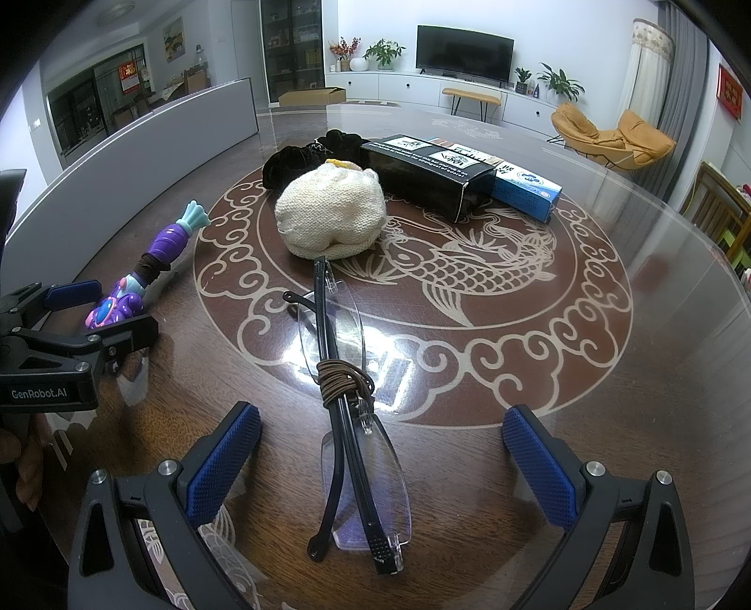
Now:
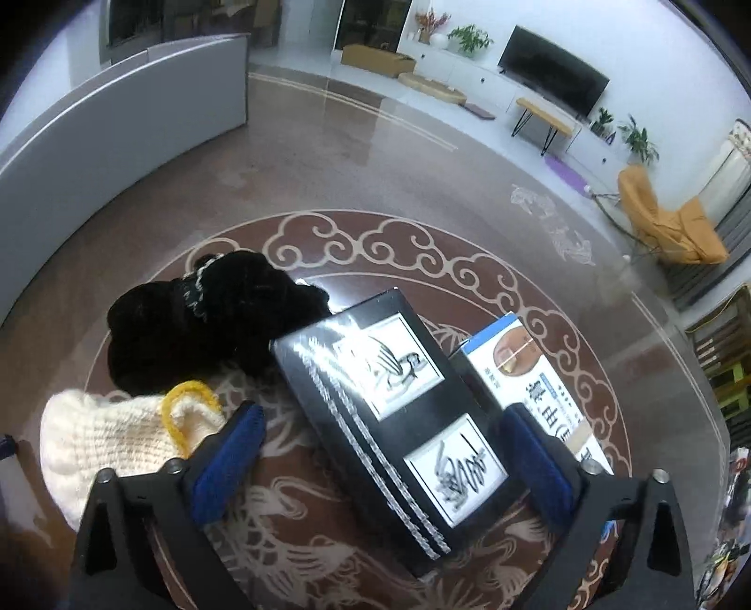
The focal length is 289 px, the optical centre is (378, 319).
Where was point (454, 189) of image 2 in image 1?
[377, 123]
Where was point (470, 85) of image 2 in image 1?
[399, 94]
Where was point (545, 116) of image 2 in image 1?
[472, 95]
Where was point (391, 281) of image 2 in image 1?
hidden
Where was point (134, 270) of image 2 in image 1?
[212, 180]
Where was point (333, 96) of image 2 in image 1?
[293, 112]
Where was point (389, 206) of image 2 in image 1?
hidden
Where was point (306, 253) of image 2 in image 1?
hidden
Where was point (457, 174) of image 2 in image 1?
[378, 119]
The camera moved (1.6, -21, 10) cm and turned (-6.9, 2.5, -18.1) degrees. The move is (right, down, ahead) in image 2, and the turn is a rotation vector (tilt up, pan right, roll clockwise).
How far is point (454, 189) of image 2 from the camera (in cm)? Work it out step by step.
Same point in image 1: (377, 123)
Lens distortion: too large to triangulate
Depth by eye ≈ 22.4 cm
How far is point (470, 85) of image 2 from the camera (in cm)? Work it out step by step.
Same point in image 1: (399, 94)
Lens distortion: too large to triangulate
Depth by eye ≈ 184.9 cm
